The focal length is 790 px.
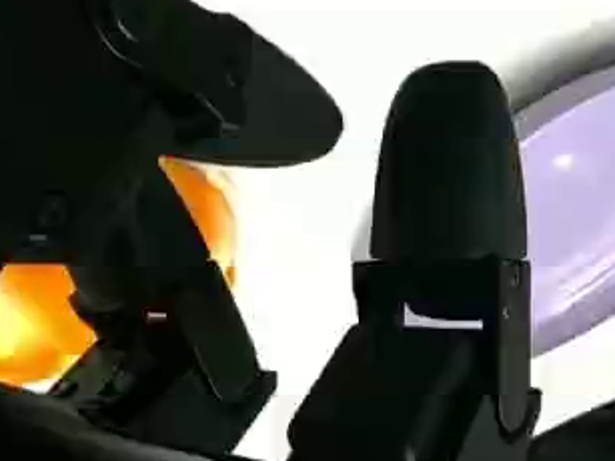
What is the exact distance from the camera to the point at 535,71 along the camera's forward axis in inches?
11.25

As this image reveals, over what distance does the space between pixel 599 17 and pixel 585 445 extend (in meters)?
0.756

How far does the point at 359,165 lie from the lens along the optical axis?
0.289m

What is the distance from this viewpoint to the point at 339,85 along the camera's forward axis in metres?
0.256

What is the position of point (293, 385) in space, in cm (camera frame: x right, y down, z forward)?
(-0.7, 7.7, 39.0)

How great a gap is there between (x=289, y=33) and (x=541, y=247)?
19.7 cm

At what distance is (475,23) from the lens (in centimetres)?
25.8

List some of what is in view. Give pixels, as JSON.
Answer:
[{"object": "orange glimpse", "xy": [31, 323]}]

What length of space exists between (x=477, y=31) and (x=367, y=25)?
4.2cm

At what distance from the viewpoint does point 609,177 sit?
0.353 m

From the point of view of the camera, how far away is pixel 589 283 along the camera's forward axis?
0.410 metres

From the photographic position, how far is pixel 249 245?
0.979ft

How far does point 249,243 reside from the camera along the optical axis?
29.7cm

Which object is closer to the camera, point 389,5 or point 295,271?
point 389,5

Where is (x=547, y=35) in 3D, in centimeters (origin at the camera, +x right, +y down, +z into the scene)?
(8.4, -6.8, 27.4)
